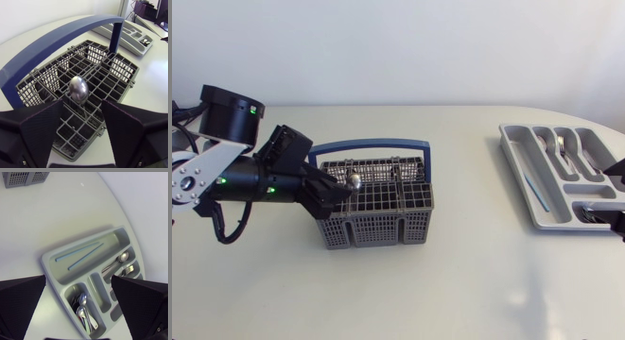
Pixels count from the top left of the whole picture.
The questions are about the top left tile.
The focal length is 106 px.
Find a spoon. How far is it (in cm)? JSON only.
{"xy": [79, 89], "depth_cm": 12.7}
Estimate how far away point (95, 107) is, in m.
0.141
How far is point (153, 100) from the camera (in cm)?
29.0
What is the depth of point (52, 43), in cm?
7.2
